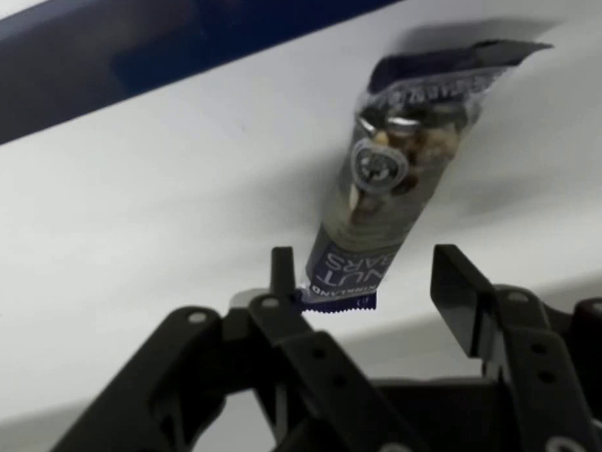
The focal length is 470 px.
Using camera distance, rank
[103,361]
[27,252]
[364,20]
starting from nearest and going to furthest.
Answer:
[364,20] → [27,252] → [103,361]

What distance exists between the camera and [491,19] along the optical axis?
0.430 ft

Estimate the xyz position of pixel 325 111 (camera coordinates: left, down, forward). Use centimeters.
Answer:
(-0.8, -3.6, 14.8)

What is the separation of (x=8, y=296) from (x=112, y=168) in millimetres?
101

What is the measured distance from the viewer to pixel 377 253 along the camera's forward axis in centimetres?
19.4

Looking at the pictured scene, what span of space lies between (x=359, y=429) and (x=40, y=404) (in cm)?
34.8

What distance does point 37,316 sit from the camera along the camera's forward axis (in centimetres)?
22.6

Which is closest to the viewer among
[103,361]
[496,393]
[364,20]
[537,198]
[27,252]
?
[496,393]

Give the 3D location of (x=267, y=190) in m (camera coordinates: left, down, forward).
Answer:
(0.013, -0.013, 0.176)

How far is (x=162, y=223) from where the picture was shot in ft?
0.594

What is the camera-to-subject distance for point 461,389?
95mm

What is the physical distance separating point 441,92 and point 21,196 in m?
0.136

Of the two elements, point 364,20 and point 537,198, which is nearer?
point 364,20

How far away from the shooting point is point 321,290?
0.716 ft

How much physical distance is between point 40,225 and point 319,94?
0.111 meters

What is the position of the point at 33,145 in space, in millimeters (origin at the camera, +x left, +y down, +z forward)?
(79, -24, 137)

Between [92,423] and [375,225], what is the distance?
11.7cm

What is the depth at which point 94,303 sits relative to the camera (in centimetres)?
22.5

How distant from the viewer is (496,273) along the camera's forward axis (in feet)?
0.920

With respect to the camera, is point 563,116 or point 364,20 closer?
point 364,20

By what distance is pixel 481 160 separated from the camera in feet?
0.611

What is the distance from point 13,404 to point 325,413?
1.125 ft

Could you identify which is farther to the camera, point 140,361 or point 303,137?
point 303,137
